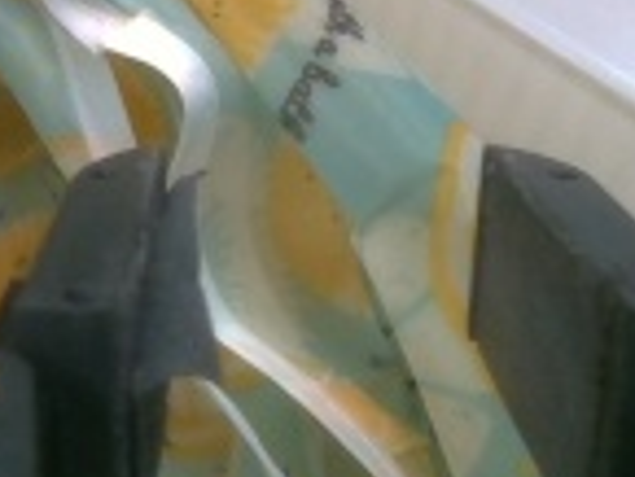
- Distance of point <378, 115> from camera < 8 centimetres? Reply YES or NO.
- NO.
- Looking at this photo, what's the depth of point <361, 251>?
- 13.0 centimetres.
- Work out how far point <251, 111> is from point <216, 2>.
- 1.8 centimetres.
